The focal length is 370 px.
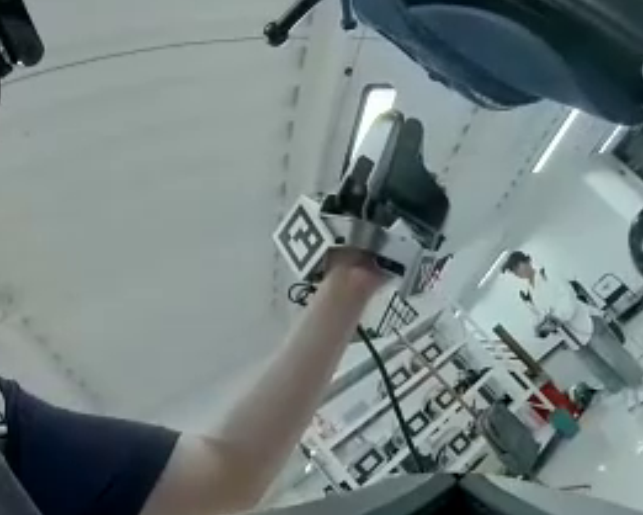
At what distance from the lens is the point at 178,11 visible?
5.070 feet

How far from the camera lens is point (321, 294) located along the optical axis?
388 millimetres

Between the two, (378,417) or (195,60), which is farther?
(378,417)

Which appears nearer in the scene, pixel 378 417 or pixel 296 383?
pixel 296 383

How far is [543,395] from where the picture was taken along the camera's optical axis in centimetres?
299.1

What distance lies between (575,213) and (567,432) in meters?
2.784

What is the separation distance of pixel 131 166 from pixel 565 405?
385.1cm

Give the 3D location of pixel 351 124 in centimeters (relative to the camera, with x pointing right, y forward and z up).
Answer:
(17.1, 258.7, 91.8)

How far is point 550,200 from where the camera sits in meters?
4.149

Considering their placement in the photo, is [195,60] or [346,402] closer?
[195,60]

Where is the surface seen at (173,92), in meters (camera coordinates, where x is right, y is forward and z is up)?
(-0.742, 1.834, 0.782)

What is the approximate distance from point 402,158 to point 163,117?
185.5 cm

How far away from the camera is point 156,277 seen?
2.649m

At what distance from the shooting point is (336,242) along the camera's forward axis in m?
0.376

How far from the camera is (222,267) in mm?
2999

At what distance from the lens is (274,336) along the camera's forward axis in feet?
12.773

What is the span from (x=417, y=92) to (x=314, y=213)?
8.757 ft

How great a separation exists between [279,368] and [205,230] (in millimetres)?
2399

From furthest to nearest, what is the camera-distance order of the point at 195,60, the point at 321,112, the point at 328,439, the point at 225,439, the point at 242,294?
the point at 242,294 > the point at 328,439 > the point at 321,112 > the point at 195,60 > the point at 225,439

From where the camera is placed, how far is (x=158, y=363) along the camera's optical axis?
3253 millimetres

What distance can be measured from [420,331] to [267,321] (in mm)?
1549

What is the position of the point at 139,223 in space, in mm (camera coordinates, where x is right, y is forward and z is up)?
(-1070, 2272, 207)

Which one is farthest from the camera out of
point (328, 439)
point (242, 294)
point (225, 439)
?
point (242, 294)
